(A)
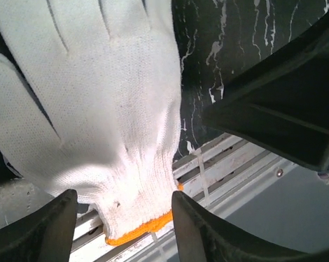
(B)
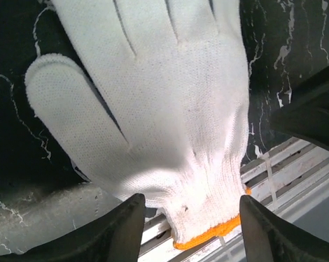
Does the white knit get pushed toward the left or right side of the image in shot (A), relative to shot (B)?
left
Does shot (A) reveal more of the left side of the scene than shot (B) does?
no
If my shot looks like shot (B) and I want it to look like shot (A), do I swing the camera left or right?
right
